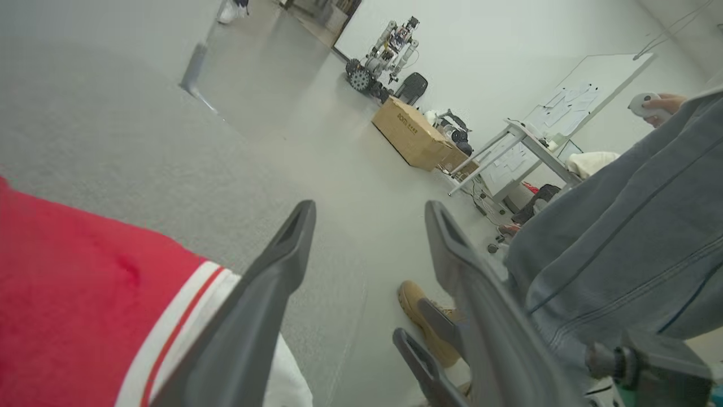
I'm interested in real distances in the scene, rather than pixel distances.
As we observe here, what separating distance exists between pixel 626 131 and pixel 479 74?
1.645 meters

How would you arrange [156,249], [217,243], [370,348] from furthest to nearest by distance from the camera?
[370,348] → [217,243] → [156,249]

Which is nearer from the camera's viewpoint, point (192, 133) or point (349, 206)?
point (192, 133)

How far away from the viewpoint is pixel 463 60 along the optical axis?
11.178 ft

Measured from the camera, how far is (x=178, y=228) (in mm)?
236

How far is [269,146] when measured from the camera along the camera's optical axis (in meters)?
1.267

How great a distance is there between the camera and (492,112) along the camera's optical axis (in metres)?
3.495

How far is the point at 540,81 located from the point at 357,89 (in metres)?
2.202

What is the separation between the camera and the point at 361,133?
84.21 inches

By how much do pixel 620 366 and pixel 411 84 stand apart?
3884mm

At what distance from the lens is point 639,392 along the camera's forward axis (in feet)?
0.374

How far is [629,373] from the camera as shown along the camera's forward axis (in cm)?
12.0

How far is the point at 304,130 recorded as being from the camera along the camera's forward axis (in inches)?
63.17

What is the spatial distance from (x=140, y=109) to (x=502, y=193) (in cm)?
335.2

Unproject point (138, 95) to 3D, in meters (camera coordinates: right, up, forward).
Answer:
(-0.269, 0.118, 0.323)

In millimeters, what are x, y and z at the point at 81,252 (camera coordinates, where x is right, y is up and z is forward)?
(-150, -32, 141)

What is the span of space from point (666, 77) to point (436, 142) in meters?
2.461

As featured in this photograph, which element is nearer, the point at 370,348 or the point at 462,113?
the point at 370,348

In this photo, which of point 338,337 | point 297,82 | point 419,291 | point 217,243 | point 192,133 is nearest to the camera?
point 217,243

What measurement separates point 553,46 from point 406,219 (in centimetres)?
311.9

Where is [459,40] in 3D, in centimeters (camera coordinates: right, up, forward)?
(121.1, 188.2, 335.5)

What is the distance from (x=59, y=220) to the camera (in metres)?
0.145

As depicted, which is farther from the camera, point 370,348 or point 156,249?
point 370,348
